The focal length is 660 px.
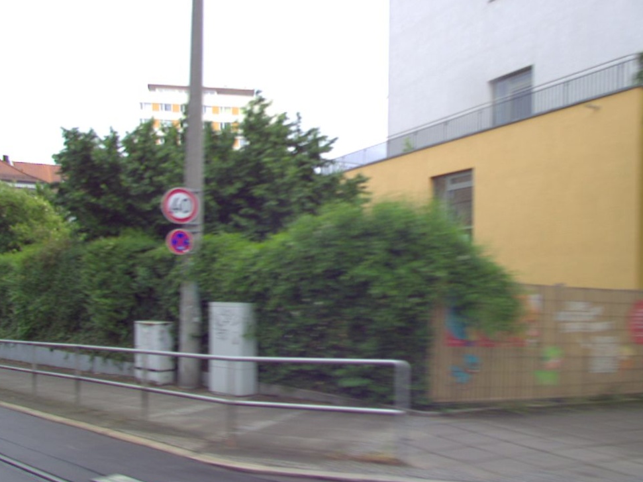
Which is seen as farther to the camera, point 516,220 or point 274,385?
point 516,220

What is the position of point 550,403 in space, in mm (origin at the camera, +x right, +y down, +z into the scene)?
(3202, 2207, 9093)

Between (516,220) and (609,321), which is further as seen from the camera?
(516,220)

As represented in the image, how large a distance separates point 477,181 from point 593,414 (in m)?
10.6

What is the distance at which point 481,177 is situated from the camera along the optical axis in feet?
59.9

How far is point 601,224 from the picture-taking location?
1486cm

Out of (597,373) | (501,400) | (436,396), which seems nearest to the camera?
(436,396)

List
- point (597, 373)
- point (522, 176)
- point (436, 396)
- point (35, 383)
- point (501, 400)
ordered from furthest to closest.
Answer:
point (522, 176) → point (35, 383) → point (597, 373) → point (501, 400) → point (436, 396)

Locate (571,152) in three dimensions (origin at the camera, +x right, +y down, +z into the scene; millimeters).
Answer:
(5845, -2000, 15696)

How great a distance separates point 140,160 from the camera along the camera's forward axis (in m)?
14.9

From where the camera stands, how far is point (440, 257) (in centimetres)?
826

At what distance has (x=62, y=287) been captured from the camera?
50.8 ft

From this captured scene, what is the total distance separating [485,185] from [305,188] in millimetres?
6538

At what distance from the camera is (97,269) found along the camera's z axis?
45.0 ft

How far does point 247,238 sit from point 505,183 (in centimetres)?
858

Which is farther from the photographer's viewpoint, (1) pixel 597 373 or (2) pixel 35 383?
(2) pixel 35 383

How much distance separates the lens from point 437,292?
8105mm

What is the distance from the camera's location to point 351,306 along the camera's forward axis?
908 centimetres

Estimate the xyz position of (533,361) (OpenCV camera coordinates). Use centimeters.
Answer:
(294, 163, 906)

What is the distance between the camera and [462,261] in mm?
8334

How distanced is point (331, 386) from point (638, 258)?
8279 mm

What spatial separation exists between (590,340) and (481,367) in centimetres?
216

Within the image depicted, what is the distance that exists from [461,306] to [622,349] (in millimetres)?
3362
